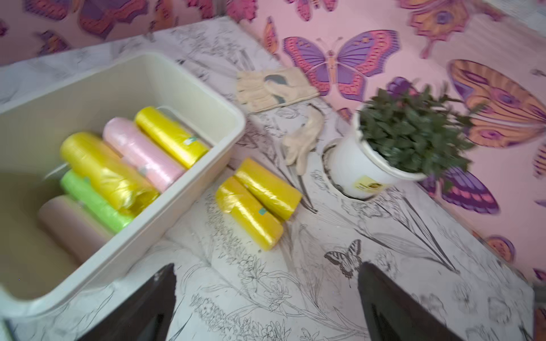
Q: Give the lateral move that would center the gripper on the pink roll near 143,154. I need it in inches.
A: left by 7.5 inches
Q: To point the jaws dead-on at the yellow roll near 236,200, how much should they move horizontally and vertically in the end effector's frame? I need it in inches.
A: left by 2.3 inches / down by 4.2 inches
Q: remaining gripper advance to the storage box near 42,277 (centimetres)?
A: 5.8 centimetres
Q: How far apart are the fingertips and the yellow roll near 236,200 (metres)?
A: 0.241 metres
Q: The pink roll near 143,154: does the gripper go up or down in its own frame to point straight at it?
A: down
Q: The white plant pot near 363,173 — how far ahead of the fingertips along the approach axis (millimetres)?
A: 264 millimetres
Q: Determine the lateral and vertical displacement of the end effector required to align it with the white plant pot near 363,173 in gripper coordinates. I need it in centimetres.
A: right by 17.9 centimetres / down by 8.5 centimetres
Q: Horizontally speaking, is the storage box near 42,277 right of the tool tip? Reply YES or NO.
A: NO
